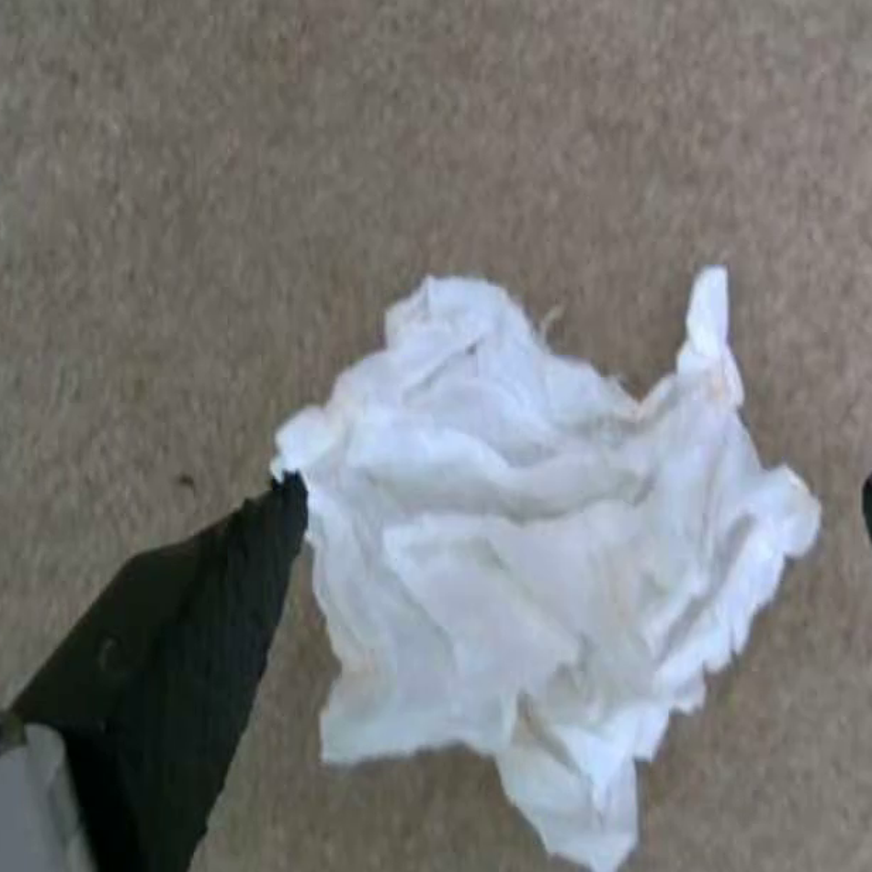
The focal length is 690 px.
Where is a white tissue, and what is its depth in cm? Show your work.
Pixel: (544, 546)
Edge pixels: (329, 400), (743, 644)
Size in pixels = √((743 - 329)² + (644 - 400)²) = 481 px
Actual size ≈ 9.5 cm
Distance from the camera = focal length · actual size / size in pixels = 690 · 9.5 / 481 = 13.6 cm
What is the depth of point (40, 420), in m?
0.153
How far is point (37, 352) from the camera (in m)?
0.154
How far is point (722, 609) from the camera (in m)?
0.143
